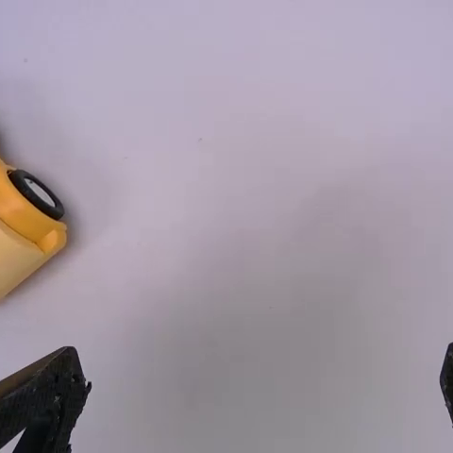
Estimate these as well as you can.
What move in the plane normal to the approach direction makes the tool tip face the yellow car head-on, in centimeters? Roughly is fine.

Left: 10 cm, up: 1 cm

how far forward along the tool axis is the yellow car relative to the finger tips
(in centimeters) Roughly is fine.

6 cm

